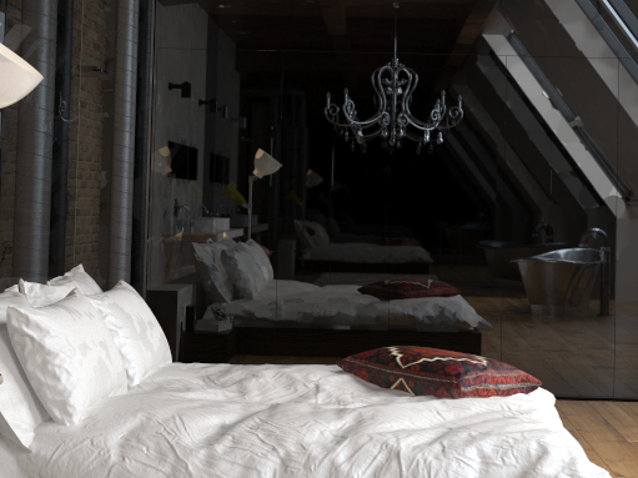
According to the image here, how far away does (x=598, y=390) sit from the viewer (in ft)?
21.2

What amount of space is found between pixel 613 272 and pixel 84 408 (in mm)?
3799

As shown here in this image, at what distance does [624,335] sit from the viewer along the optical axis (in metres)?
6.45

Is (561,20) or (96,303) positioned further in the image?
(561,20)

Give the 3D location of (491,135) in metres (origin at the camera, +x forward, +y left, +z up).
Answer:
(6.45, -1.01, 0.61)

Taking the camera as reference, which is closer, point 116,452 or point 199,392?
point 116,452

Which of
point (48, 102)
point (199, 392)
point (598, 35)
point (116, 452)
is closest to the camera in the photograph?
point (116, 452)

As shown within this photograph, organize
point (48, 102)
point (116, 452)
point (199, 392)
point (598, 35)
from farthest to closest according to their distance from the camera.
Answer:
1. point (598, 35)
2. point (48, 102)
3. point (199, 392)
4. point (116, 452)

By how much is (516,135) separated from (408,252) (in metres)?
0.94

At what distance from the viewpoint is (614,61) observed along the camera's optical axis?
6.40 m

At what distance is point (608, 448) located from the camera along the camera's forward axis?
5178mm

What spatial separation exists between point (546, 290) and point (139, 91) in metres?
2.67

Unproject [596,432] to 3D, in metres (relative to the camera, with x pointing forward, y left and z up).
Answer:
(5.54, -1.38, -0.96)

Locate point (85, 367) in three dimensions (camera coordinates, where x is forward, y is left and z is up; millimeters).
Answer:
(3631, 747, -409)

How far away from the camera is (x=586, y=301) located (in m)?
6.46

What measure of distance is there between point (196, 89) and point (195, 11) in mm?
462

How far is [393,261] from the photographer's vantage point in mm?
6515

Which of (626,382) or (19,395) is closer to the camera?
(19,395)

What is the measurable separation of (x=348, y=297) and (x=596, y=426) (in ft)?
5.32

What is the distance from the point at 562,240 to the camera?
6.45 meters

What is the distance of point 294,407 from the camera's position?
12.7 feet

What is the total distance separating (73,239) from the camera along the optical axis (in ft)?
18.6

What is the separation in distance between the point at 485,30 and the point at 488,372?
284cm
